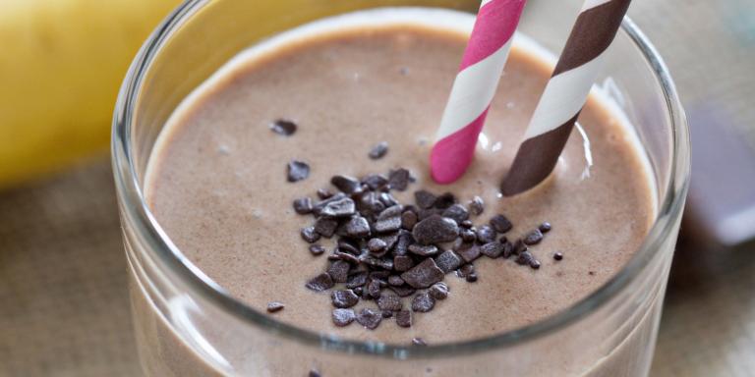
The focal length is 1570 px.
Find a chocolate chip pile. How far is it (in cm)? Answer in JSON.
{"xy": [399, 245], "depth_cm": 20.9}
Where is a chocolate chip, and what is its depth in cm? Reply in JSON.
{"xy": [423, 274], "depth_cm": 20.6}
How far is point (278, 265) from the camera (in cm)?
20.9
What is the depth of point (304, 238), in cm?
21.2
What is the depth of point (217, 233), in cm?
21.4
